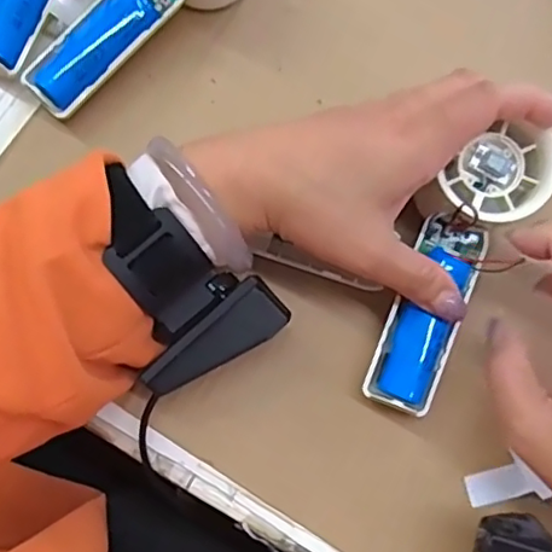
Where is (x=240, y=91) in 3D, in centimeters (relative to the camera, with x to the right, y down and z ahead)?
(-2.0, -10.3, 37.9)

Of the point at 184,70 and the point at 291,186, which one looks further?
the point at 184,70

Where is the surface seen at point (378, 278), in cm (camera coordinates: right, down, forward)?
(4.5, 0.1, 29.7)

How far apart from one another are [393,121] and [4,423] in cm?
21.1

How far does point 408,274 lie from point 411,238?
0.141 feet

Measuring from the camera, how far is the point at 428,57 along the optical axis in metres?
0.389

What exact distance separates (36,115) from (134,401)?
0.166 metres

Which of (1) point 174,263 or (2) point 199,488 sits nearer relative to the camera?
(1) point 174,263

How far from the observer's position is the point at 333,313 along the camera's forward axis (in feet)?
1.130

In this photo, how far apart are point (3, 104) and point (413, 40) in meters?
0.232

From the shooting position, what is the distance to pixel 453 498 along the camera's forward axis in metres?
0.326

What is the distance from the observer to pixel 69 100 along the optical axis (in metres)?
0.349

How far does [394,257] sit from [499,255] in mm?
74

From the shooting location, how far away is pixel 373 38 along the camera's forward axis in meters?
0.391

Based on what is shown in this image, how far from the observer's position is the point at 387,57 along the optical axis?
0.388 meters

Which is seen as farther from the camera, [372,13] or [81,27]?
[372,13]

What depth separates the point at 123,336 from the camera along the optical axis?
28.4cm

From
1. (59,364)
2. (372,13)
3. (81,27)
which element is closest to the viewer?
(59,364)

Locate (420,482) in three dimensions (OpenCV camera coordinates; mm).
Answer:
(71, 101, 329)

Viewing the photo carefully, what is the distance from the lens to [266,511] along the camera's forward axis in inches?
12.82

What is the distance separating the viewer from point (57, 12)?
0.359 meters

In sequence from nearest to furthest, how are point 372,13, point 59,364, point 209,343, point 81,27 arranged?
point 59,364, point 209,343, point 81,27, point 372,13

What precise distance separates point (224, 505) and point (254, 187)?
0.513 ft
